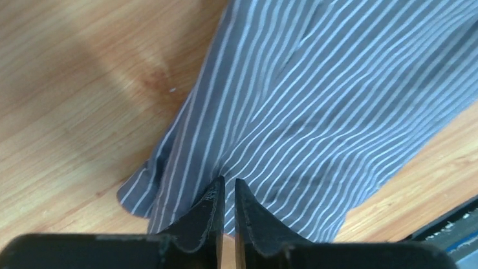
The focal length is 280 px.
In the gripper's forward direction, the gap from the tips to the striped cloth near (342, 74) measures 4.7 centimeters.
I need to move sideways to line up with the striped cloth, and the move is 6.1 centimeters to the right.
